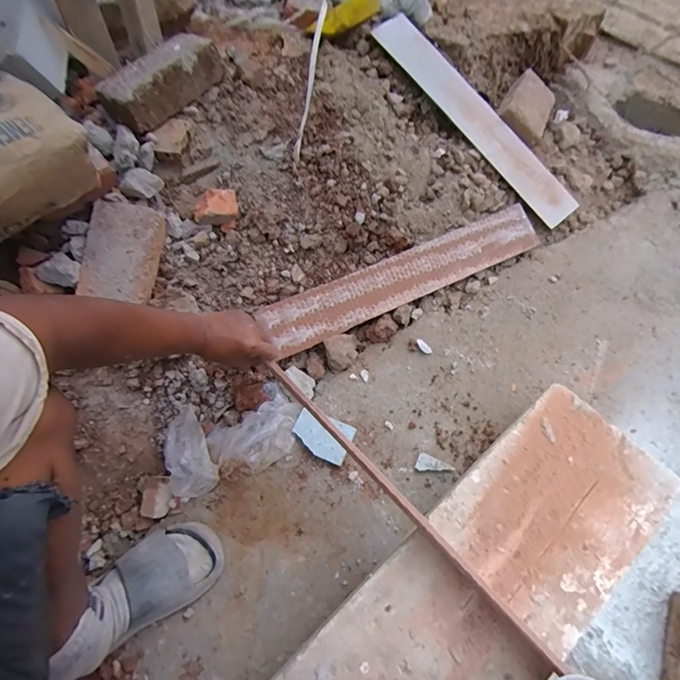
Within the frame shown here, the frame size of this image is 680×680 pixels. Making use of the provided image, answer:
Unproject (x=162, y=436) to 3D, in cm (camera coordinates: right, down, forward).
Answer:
(-30.5, 16.5, 67.8)

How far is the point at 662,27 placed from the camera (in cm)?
113.3

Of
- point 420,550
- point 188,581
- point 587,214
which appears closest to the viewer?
point 420,550

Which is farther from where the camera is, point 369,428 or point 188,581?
point 369,428

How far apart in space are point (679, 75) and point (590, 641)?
1.378 metres

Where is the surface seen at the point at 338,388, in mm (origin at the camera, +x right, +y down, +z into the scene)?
(-4, 90, 726)

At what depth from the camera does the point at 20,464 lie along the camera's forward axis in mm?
309

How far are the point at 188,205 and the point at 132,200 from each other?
0.313ft

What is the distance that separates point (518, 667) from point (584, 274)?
69.5 cm

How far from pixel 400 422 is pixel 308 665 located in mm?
359

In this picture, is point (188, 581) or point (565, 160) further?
point (565, 160)

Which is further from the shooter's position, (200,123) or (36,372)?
(200,123)

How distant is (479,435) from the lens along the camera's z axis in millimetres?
668

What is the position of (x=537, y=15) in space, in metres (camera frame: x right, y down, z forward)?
(0.505, -0.830, 1.008)

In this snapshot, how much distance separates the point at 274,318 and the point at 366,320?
17.6 cm

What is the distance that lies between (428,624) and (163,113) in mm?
888

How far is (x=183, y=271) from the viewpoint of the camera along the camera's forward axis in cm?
70.8

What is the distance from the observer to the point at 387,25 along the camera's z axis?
928 mm

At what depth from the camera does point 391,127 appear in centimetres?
86.1

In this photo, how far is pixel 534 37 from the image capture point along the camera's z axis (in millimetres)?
1011

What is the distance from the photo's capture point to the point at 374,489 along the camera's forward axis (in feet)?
2.085

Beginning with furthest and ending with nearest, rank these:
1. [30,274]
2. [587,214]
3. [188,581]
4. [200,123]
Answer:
[587,214] → [200,123] → [30,274] → [188,581]

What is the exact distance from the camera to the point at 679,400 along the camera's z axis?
2.223 feet
